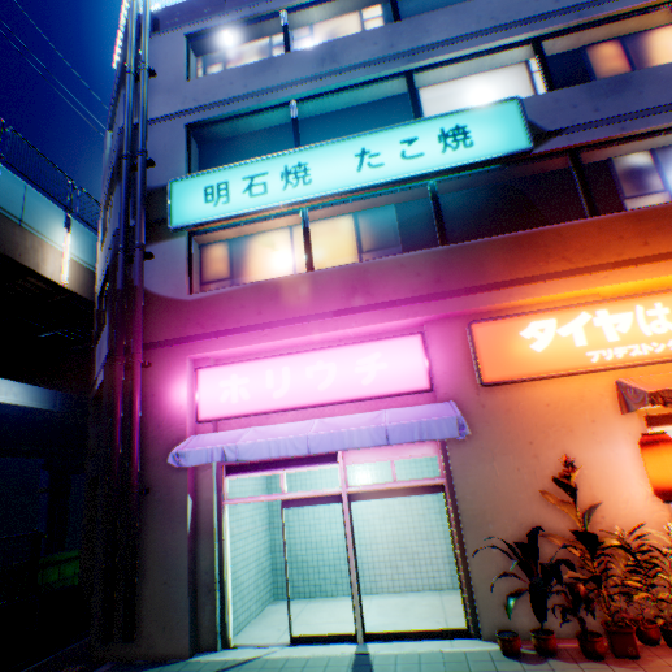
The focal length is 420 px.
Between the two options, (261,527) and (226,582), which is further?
(261,527)

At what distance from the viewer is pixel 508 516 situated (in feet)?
22.5

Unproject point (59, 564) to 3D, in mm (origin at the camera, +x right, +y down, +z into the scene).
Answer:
(-16044, 13280, 22964)

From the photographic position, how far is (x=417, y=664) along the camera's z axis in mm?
5738

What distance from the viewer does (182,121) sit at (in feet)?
34.5

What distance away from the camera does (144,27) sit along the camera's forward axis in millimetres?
11269

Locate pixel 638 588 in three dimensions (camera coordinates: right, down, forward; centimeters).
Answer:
(449, 376, 612)

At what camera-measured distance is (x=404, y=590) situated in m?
9.40

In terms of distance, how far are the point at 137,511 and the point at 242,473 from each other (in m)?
1.97

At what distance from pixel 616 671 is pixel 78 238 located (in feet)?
55.2

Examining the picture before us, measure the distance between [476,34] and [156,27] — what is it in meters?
8.54

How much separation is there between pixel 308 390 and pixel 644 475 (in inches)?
225

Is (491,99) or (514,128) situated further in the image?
(491,99)

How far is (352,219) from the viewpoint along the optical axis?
9.53 metres

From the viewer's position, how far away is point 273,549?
10.2 m

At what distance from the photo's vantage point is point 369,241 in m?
9.28

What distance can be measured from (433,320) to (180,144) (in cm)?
748

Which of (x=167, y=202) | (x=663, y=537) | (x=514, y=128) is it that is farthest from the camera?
(x=167, y=202)

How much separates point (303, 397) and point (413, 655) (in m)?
4.44

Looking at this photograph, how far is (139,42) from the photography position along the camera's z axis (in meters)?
11.7

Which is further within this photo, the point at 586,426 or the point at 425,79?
the point at 425,79

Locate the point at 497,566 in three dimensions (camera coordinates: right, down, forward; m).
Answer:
(2.61, 3.75, 6.65)

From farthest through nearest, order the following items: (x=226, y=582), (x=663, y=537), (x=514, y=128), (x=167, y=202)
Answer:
(x=167, y=202)
(x=514, y=128)
(x=226, y=582)
(x=663, y=537)
